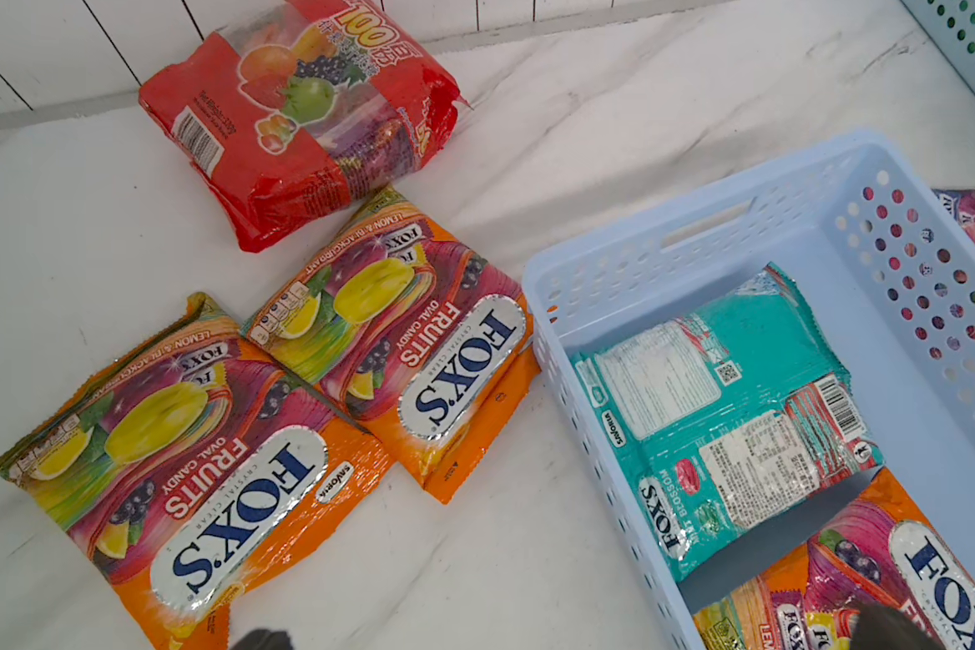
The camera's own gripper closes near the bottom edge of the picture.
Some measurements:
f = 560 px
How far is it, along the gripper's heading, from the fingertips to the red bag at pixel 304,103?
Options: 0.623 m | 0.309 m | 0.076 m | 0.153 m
0.309 m
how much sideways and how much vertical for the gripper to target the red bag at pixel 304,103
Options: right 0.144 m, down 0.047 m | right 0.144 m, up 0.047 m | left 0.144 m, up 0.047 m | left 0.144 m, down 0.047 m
left 0.144 m, up 0.047 m
